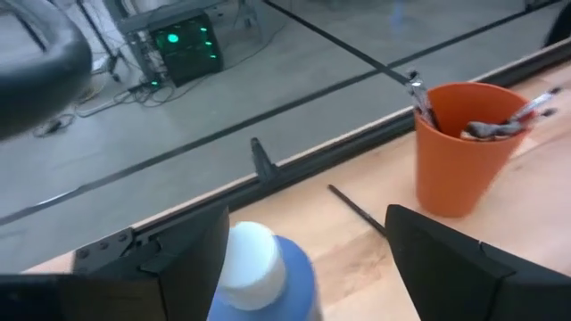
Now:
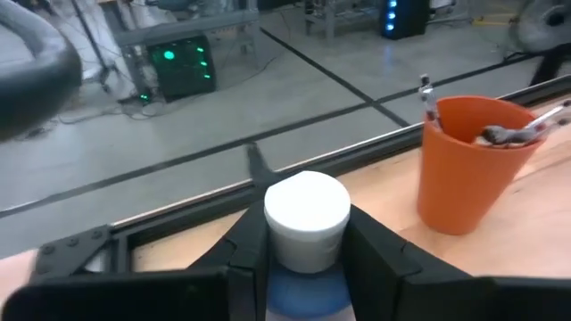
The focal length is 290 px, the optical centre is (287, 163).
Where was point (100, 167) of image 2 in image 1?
[120, 156]
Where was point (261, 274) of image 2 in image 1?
on the gripper
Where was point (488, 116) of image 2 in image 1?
[480, 101]
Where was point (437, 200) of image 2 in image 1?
[432, 187]
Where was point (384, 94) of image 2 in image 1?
[396, 57]
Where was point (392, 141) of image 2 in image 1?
[389, 126]
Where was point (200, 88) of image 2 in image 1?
[207, 69]
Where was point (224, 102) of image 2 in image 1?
[232, 82]
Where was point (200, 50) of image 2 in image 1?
[203, 29]
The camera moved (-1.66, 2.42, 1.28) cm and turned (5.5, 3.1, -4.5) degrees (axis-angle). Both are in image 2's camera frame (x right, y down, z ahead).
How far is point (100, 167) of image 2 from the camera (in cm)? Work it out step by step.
Match in image 1: (120, 156)
Lens distortion: small
With the camera's turn undone = (120, 156) rotated by (-5.5, -3.1, 4.5) degrees = (98, 170)
Shift in y = 170 - 167 = 3 px, too small to triangulate
Depth by eye: about 186.4 cm
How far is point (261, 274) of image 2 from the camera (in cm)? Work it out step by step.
Match in image 1: it moves with the camera, so can't triangulate
Depth by eye: about 5.8 cm
